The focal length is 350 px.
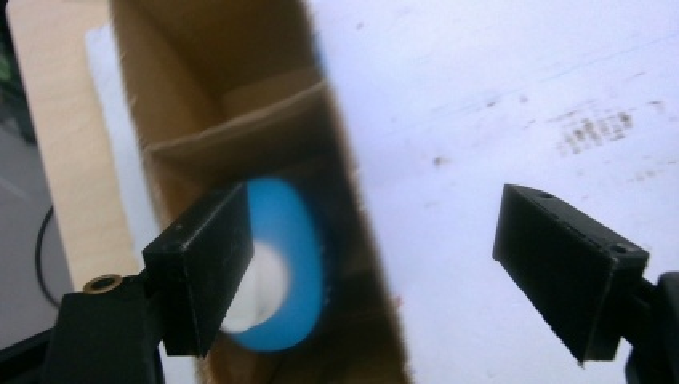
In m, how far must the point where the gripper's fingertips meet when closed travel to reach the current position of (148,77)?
0.162

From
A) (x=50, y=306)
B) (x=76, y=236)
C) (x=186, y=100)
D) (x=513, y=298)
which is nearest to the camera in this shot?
(x=186, y=100)

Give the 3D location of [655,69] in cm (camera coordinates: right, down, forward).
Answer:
(29.8, -11.6, 32.7)

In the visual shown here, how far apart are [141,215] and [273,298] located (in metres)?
0.255

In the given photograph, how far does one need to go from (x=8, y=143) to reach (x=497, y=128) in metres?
1.480

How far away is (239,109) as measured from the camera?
1.110 ft

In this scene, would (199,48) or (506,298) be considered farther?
(506,298)

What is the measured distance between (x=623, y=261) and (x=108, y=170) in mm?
423

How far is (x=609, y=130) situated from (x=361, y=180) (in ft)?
0.777

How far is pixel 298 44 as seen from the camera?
294 mm

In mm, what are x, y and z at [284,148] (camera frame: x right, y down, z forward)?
(-39, -31, 244)

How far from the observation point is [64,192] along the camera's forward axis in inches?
14.49

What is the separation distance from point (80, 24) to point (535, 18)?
1.563 ft

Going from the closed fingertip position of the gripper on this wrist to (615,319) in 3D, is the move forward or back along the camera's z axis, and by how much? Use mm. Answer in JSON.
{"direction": "back", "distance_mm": 45}

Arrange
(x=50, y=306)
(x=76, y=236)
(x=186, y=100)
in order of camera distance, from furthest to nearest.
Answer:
(x=50, y=306)
(x=76, y=236)
(x=186, y=100)

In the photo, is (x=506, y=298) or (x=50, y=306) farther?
(x=50, y=306)

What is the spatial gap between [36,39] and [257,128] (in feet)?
1.252

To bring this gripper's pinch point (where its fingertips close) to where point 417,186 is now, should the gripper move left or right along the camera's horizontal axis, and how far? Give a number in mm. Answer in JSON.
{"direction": "right", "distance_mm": 62}

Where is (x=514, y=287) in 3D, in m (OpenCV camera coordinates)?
(0.158, 0.086, 0.312)

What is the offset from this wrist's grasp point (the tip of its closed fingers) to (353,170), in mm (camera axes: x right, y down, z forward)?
(-3, -18, 52)

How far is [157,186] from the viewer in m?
0.170

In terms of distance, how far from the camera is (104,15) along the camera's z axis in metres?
0.374

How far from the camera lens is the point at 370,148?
0.331 meters

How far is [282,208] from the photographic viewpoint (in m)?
0.170

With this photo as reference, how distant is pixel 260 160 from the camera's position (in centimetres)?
25.7

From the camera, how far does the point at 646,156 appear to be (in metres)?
0.319

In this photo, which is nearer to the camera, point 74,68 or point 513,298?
point 513,298
